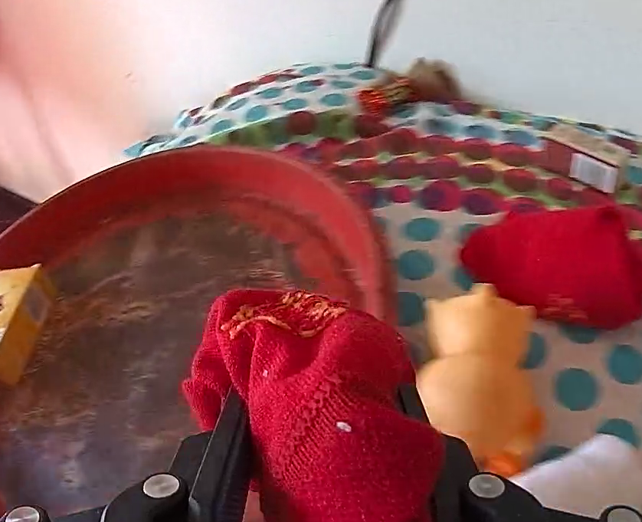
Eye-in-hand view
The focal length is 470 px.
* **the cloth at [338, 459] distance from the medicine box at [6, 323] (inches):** 11
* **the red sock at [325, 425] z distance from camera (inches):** 3
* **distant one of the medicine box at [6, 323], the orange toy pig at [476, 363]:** medicine box
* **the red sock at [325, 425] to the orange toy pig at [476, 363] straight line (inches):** 4
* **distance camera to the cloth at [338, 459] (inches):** 3
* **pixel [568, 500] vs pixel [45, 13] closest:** pixel [568, 500]
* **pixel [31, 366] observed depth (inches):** 10
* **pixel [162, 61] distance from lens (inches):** 25
